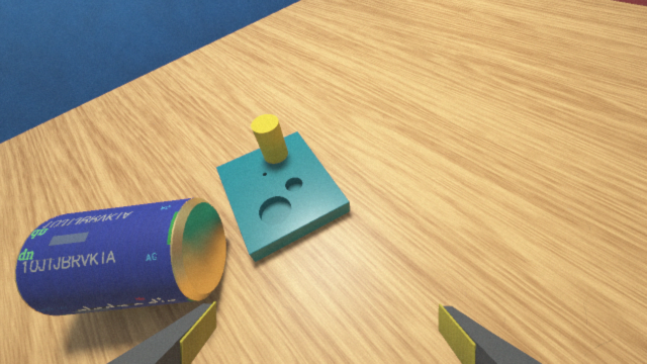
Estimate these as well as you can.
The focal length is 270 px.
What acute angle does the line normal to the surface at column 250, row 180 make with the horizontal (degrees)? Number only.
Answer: 90
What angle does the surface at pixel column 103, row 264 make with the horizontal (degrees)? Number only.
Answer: 33
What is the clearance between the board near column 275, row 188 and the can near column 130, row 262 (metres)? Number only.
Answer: 0.011
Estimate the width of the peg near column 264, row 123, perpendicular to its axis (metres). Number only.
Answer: 0.026
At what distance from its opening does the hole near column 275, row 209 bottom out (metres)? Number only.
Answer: 0.009
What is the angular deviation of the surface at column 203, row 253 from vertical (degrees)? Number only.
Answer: 0
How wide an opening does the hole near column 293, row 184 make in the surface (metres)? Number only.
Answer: 0.017
